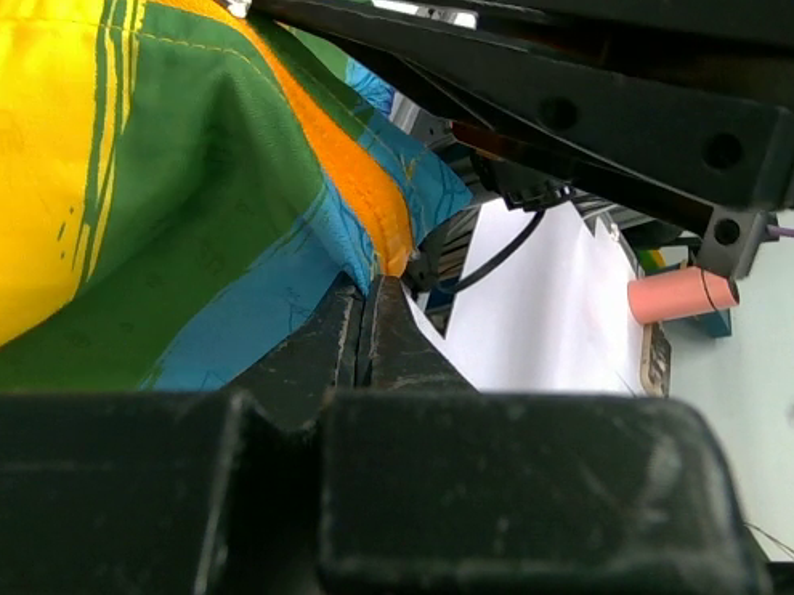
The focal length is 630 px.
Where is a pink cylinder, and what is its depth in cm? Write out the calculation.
Position in the image: (682, 292)
Endpoints: (629, 303), (731, 283)
Apparent span = sqrt((731 - 629)^2 + (303 - 283)^2) = 104 px
True span ≈ 13.3 cm
Distance = focal length * true span / apparent span = 630 * 13.3 / 104 = 80.6 cm
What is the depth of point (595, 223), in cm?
87.0
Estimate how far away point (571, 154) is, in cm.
16.3
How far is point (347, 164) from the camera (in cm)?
14.2
